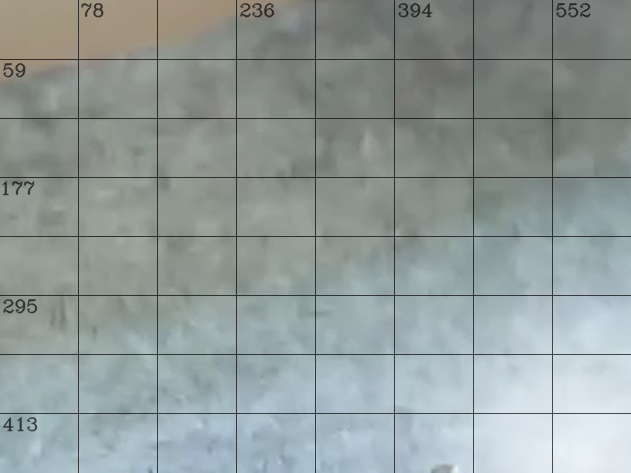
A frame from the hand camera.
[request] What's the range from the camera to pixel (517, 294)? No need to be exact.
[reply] Roughly 14 cm
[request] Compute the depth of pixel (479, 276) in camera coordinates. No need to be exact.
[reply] Roughly 14 cm
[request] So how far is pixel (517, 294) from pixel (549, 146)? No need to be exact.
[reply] Roughly 2 cm
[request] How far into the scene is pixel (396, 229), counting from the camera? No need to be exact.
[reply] Roughly 14 cm
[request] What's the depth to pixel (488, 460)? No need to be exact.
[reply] Roughly 14 cm
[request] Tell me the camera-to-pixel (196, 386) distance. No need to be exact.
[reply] Roughly 13 cm
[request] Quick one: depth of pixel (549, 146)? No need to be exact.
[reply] Roughly 14 cm
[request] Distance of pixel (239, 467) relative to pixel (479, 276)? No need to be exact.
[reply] Roughly 4 cm
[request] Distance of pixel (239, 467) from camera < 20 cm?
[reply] Yes
